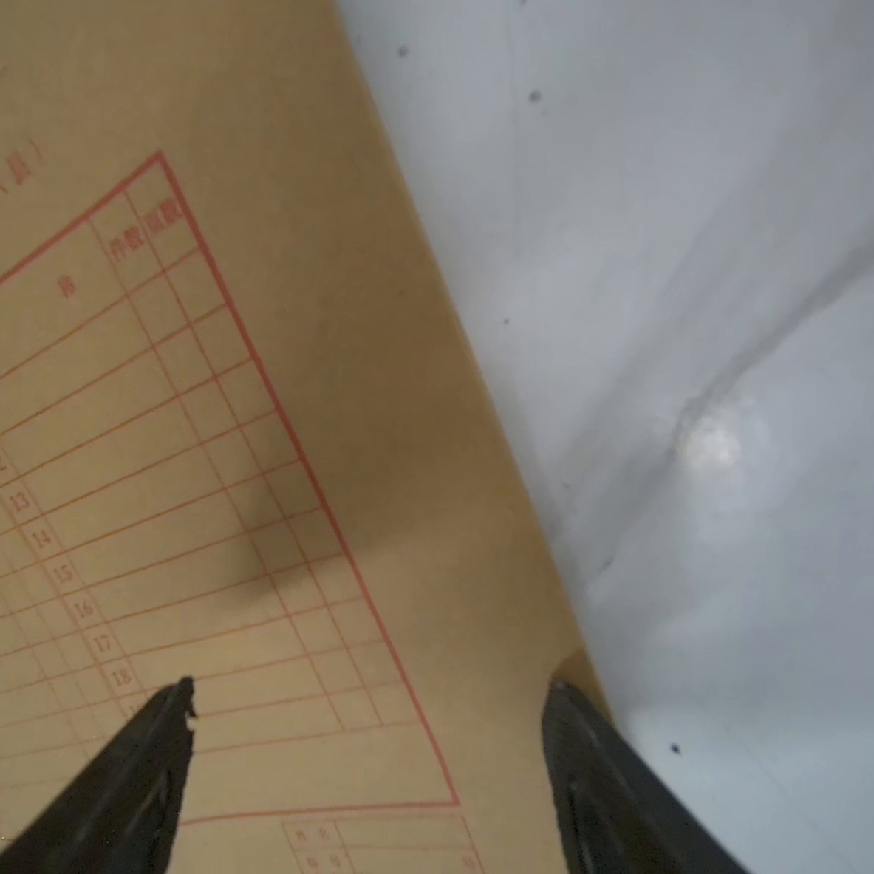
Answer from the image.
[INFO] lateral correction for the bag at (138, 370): Left 4.9 centimeters.
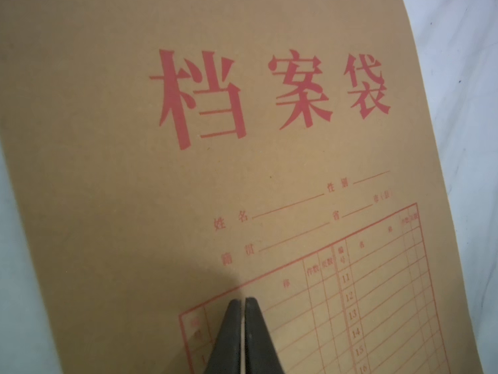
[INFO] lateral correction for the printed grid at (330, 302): Right 5.0 centimeters.
